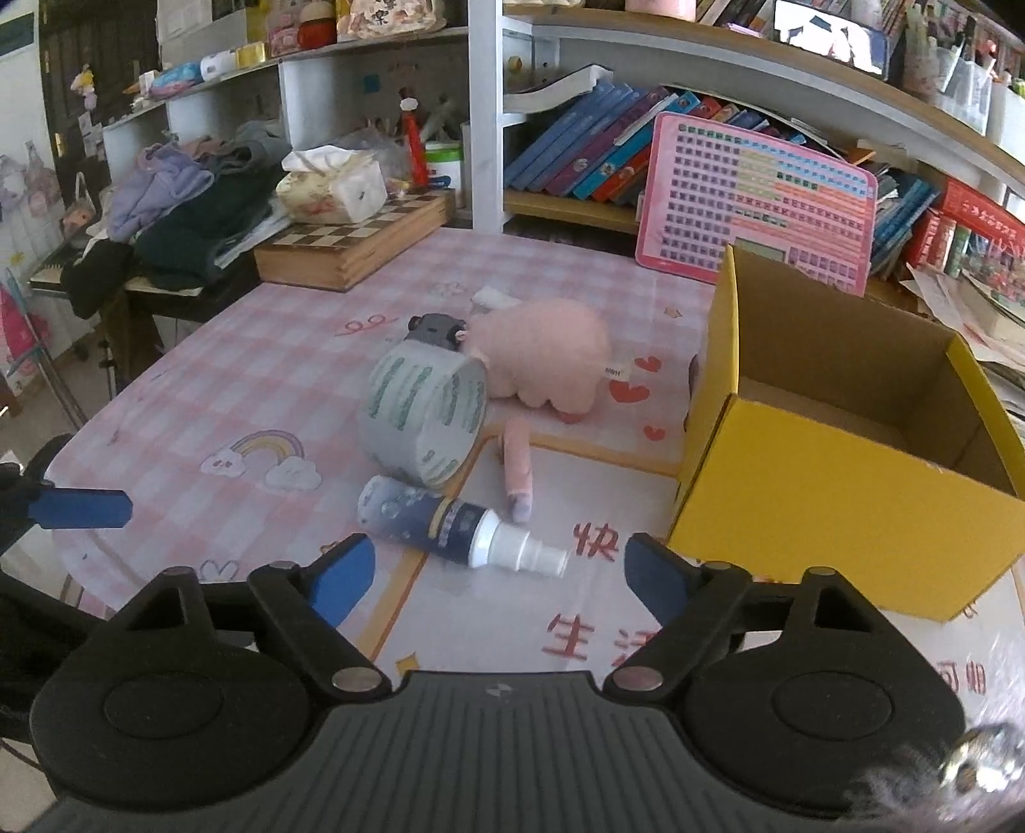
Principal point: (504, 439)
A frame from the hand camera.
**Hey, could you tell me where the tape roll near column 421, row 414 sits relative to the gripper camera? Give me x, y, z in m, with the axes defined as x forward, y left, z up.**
(0.249, 0.038, 0.005)

